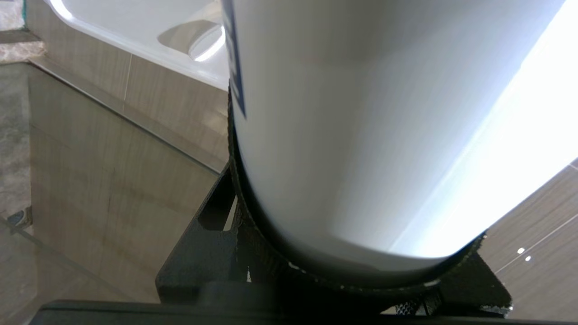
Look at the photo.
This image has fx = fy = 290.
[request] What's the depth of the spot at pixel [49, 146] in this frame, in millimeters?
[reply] approximately 805 millimeters
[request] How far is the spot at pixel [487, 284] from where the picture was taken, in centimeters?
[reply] approximately 7.4 centimeters
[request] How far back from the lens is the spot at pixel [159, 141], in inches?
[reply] approximately 27.4 inches
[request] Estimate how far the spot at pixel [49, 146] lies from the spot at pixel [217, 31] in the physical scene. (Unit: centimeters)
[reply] approximately 82.9 centimeters
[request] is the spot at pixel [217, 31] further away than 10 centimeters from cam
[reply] yes
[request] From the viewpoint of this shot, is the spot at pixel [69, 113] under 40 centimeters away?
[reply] no
